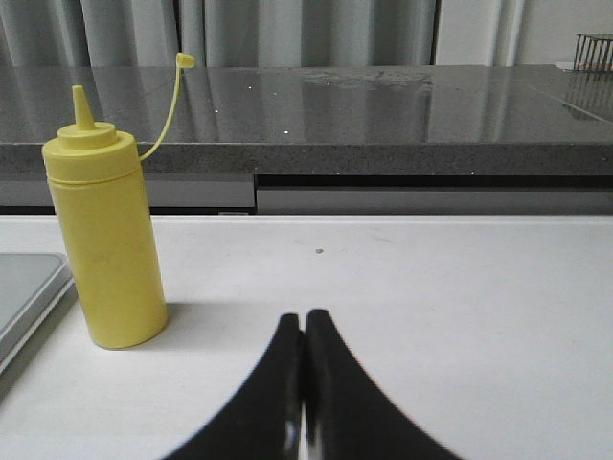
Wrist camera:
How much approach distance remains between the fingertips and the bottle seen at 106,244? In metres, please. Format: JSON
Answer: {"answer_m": 0.208}
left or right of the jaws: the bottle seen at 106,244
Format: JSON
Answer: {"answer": "left"}
